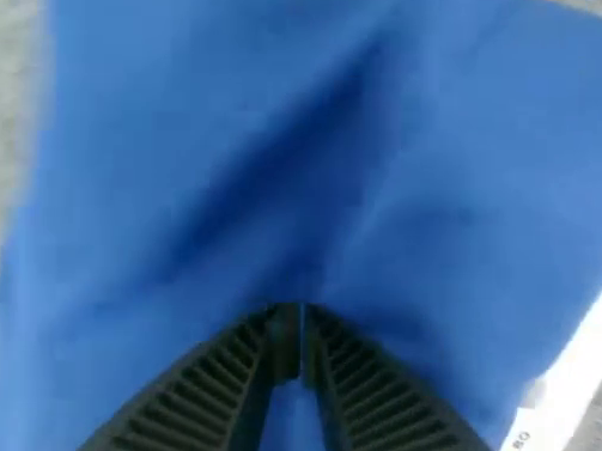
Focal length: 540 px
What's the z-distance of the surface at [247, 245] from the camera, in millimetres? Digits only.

154

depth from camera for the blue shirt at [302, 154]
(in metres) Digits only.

0.150

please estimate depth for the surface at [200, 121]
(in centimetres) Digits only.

14.5

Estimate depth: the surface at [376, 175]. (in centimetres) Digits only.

14.3

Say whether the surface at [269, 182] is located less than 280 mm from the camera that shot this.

yes

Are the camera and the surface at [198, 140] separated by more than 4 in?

yes

